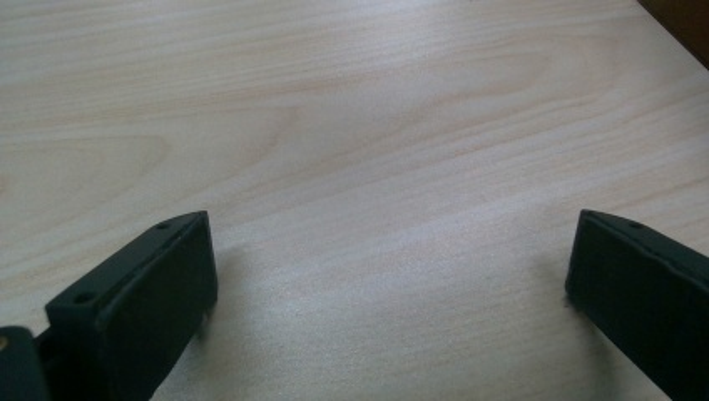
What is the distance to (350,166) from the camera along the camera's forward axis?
0.118 meters

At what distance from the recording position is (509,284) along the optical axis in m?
0.101

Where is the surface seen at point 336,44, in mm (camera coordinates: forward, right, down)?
(142, -7, -61)

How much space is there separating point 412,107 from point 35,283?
12.6cm

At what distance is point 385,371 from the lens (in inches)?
3.60

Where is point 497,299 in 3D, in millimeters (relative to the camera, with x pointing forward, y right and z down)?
(99, 39, 27)

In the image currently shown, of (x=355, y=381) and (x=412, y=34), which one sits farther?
(x=412, y=34)

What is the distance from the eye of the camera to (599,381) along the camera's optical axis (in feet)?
0.296

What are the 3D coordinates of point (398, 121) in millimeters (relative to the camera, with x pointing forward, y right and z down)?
(125, 15, -28)

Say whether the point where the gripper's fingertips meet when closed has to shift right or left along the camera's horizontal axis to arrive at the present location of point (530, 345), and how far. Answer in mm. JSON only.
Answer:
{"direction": "right", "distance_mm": 36}

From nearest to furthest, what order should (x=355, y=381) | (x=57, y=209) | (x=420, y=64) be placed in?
(x=355, y=381) → (x=57, y=209) → (x=420, y=64)

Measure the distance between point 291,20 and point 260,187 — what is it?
78mm

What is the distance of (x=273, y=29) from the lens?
0.146 metres

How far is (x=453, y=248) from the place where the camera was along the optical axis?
105 mm

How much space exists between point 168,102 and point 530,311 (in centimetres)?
13.5

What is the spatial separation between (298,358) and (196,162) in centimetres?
6.9

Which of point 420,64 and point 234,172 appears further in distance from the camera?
point 420,64

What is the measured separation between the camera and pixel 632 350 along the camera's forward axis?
0.067 metres

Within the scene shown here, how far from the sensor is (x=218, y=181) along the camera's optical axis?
0.115 meters

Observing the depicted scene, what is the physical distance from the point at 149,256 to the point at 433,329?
2.75 inches

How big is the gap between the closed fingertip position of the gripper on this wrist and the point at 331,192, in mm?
19

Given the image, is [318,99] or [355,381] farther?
[318,99]

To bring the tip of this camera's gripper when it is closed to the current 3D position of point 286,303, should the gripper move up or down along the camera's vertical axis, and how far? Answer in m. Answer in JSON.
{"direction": "down", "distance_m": 0.020}

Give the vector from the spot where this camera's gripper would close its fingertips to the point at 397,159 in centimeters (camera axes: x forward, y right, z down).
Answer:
(0.5, 0.4, -2.1)

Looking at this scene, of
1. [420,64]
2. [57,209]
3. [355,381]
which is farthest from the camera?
[420,64]

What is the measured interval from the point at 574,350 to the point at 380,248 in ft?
0.186

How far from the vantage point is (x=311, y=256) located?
10.5 cm
